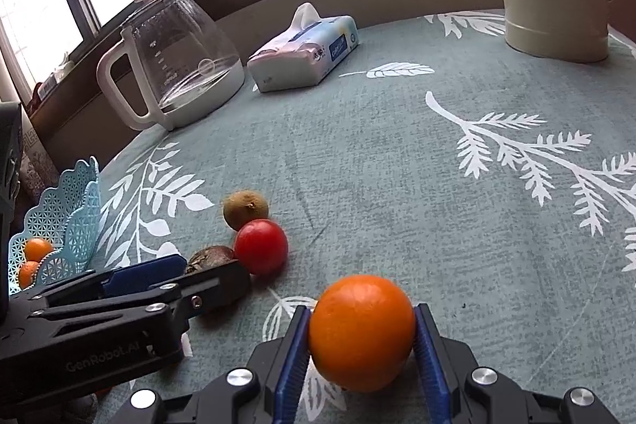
(1) in this photo, which way does the red cherry tomato at (x=261, y=241) have to slide to end up at the big orange at (x=363, y=322): right or left?
Solution: Right
(2) Hey, the place where the red cherry tomato at (x=261, y=241) is: how would the brownish round fruit at (x=246, y=205) have to move to get there, in the camera's left/right, up/down and forward/back?
Solution: Right 0.018 metres, then down 0.021 metres, then back 0.026 metres
(3) Is the big orange at (x=363, y=322) small enough across to fit between gripper fingers set to 0.056 metres?
Solution: Yes
